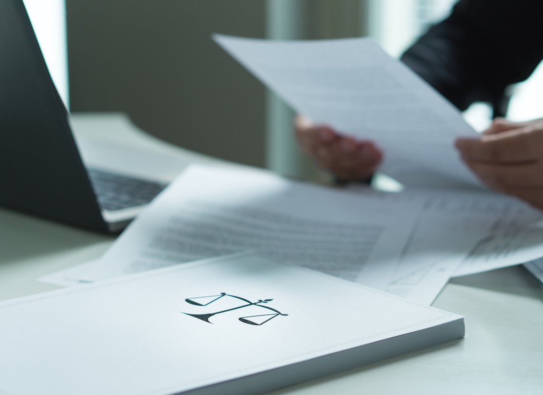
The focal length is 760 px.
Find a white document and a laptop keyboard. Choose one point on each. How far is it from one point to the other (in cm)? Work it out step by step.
White document: at (260, 225), depth ≈ 70.8 cm
Laptop keyboard: at (121, 189), depth ≈ 80.1 cm
Gap across the image ≈ 15.3 cm
Depth gap = 80.1 - 70.8 = 9.3 cm
Straight-line distance = √(gap across the image² + depth gap²) = √(15.3² + 9.3²) = 17.9 cm
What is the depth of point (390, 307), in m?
0.53
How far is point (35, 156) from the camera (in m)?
0.68
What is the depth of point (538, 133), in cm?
69.7
